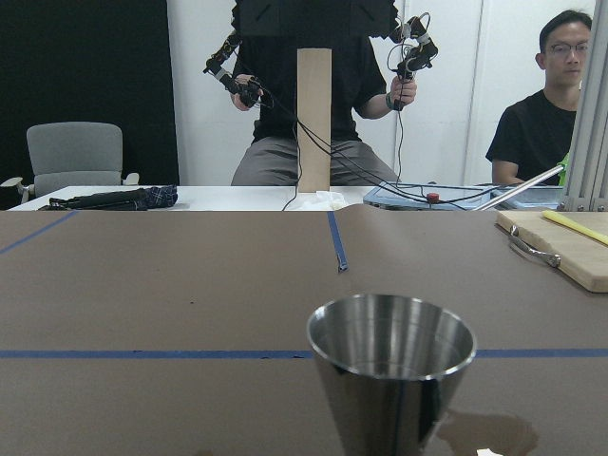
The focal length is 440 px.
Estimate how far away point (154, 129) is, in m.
2.366
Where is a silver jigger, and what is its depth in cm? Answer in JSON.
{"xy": [393, 355], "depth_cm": 15.2}
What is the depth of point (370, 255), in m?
0.518
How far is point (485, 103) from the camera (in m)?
2.508
